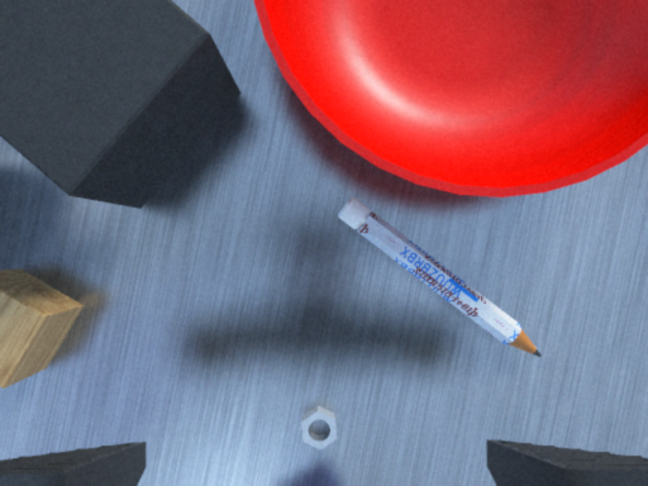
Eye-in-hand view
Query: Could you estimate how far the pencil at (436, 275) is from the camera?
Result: Its depth is about 8 inches.
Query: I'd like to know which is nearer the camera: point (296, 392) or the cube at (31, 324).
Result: The nearer one is the cube at (31, 324).
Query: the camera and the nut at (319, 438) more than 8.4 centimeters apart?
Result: Yes
